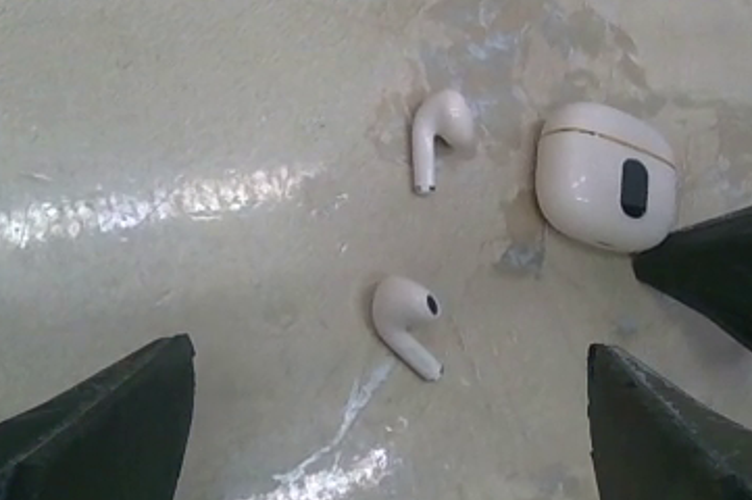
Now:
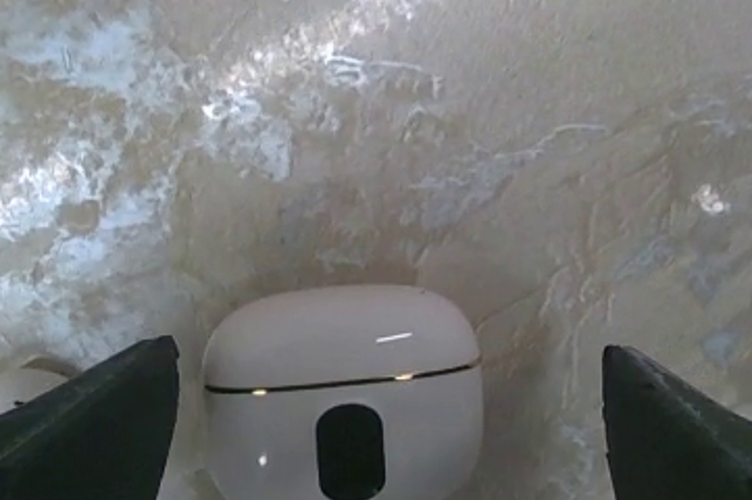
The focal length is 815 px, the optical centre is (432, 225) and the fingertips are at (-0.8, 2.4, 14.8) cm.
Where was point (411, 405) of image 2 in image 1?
[656, 176]
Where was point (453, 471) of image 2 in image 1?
[663, 228]
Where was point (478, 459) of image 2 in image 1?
[666, 231]
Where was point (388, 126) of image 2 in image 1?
[614, 57]
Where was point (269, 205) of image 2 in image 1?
[561, 70]
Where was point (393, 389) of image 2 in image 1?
[652, 162]
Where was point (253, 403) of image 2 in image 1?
[590, 142]
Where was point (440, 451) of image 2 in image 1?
[662, 211]
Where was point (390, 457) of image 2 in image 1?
[649, 199]
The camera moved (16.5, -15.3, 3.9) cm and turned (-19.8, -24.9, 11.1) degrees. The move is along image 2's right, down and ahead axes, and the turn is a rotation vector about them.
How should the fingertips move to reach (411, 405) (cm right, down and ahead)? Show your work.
Match in image 1: (656, 176)
Lens distortion: small
With the camera's turn undone = (656, 176) rotated by (19.8, 24.9, -11.1) degrees = (1127, -293)
Shift in x = 1127 − 411 = 716 px
Pixels from centre = 1127 − 432 = 695 px
Depth = (focal length × move right − pixels from centre × move ahead) / shift = (815 × 16.5 − 695 × 3.9) / 716 = (13447.5 − 2710.5) / 716 = 10737 / 716 = 15.0 cm
Right of the camera = (x − centre x) × depth / focal length = (411 − 432) × 15.0 / 815 = -0.4 cm
Down from the camera = (y − centre y) × depth / focal length = (405 − 225) × 15.0 / 815 = 3.3 cm
Offset = (right, down, depth) − fingertips = (-0.4, 3.3, 15.0) − (-0.8, 2.4, 14.8) = (0.4, 0.9, 0.2) cm
Between the fingers? yes
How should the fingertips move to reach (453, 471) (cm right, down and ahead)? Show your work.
Match in image 1: (663, 228)
Lens distortion: small
With the camera's turn undone = (663, 228) rotated by (19.8, 24.9, -11.1) degrees = (1140, -218)
Shift in y = -218 − 471 = -689 px
Pixels from centre = -218 − 225 = -443 px
Depth = (focal length × move down − pixels from centre × move ahead) / shift = (815 × (-15.3) − (-443) × 3.9) / (-689) = (-12469.5 − (-1727.7)) / (-689) = -10741.8 / (-689) = 15.6 cm
Right of the camera = (x − centre x) × depth / focal length = (453 − 432) × 15.6 / 815 = 0.4 cm
Down from the camera = (y − centre y) × depth / focal length = (471 − 225) × 15.6 / 815 = 4.7 cm
Offset = (right, down, depth) − fingertips = (0.4, 4.7, 15.6) − (-0.8, 2.4, 14.8) = (1.2, 2.3, 0.8) cm
Between the fingers? no
